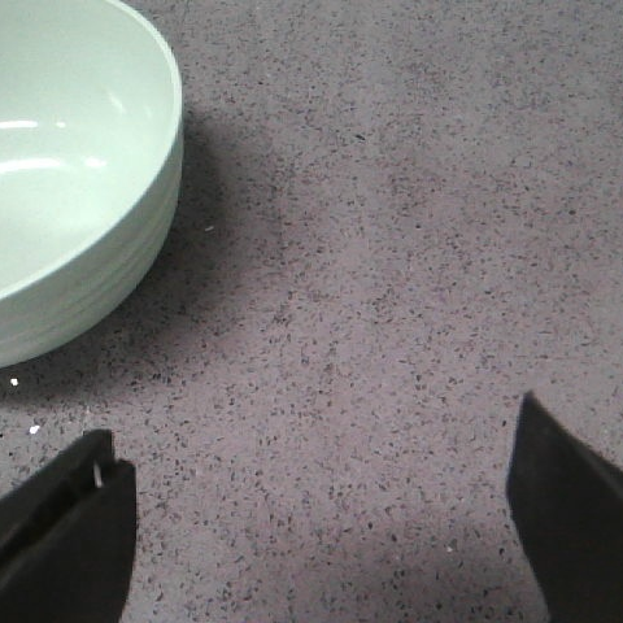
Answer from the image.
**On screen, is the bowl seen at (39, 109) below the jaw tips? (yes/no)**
No

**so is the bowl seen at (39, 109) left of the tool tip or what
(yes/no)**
Yes

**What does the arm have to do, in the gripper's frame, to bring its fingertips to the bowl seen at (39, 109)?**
0.145 m left, 0.044 m up, 0.254 m forward

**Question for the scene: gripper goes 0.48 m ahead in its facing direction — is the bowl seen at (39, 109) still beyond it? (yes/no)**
No

